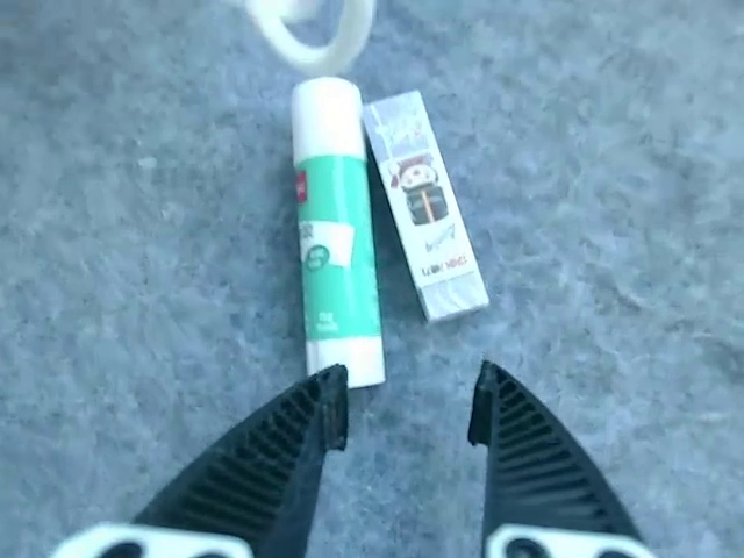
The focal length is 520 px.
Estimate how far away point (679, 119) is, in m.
0.145
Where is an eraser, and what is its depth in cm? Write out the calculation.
Pixel: (448, 279)
Edges: (388, 98), (459, 314)
Size in pixels = √((459 − 388)² + (314 − 98)²) = 227 px
Actual size ≈ 6.1 cm
Distance from the camera = focal length × actual size / size in pixels = 520 × 6.1 / 227 = 14.0 cm
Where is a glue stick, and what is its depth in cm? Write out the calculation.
Pixel: (337, 244)
Edges: (326, 79), (345, 365)
Size in pixels = √((345 − 326)² + (365 − 79)²) = 287 px
Actual size ≈ 7.6 cm
Distance from the camera = focal length × actual size / size in pixels = 520 × 7.6 / 287 = 13.8 cm
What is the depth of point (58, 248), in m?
0.161
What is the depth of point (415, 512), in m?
0.138
